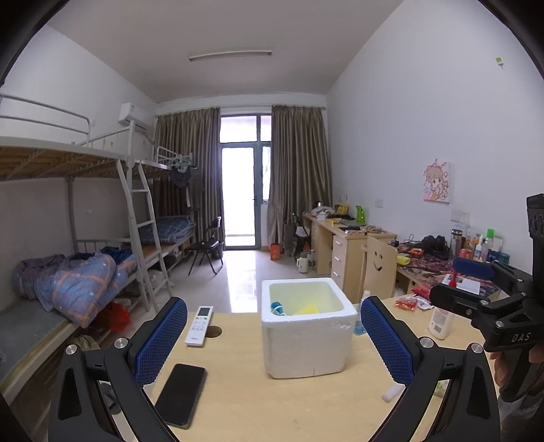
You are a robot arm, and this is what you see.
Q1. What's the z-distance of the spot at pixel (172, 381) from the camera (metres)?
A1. 0.32 metres

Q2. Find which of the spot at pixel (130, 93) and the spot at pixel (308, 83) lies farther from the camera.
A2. the spot at pixel (308, 83)

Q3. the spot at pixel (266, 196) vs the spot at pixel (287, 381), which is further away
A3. the spot at pixel (266, 196)

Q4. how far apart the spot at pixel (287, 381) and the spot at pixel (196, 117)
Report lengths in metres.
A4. 4.11 metres

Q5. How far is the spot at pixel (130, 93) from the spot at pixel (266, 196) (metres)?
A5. 3.16 metres

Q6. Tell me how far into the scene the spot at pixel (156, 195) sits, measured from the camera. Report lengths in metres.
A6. 3.48 metres

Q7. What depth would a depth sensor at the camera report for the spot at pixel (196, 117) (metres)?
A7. 3.26 metres

